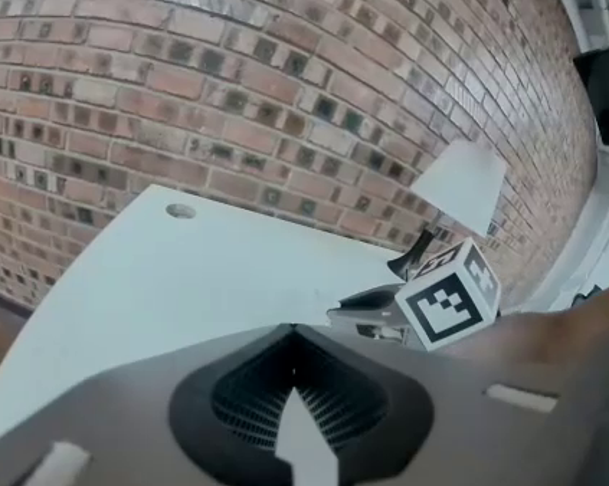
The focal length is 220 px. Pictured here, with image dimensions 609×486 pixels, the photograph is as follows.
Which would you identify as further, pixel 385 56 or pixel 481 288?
pixel 385 56

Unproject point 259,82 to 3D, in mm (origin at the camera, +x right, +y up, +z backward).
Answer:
(-86, 322, -360)

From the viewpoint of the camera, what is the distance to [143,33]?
235mm

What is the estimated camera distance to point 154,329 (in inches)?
7.16

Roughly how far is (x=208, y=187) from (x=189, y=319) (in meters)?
0.334

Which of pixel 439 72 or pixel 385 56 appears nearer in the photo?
pixel 385 56

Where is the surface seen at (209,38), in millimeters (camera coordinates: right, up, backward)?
(-177, 389, -283)

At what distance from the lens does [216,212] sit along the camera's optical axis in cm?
42.6

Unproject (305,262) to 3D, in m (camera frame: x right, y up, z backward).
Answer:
(0.003, -0.037, -0.416)

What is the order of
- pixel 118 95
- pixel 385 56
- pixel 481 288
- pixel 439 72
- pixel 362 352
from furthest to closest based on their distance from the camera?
pixel 439 72 > pixel 385 56 > pixel 118 95 > pixel 481 288 > pixel 362 352

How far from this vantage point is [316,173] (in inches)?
19.86

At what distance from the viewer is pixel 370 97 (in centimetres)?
43.1

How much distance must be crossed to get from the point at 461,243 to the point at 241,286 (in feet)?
0.873

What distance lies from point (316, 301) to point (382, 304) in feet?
0.326

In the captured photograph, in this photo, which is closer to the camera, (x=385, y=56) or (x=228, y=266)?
(x=228, y=266)

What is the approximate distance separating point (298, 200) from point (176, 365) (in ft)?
1.617

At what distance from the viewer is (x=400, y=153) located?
53.3 centimetres

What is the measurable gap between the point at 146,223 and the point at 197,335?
0.696 feet

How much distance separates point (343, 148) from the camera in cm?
48.7

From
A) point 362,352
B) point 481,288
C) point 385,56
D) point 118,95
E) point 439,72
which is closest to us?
point 362,352

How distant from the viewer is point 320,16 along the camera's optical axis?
306 mm

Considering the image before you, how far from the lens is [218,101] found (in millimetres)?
359

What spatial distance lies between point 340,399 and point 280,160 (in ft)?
1.527
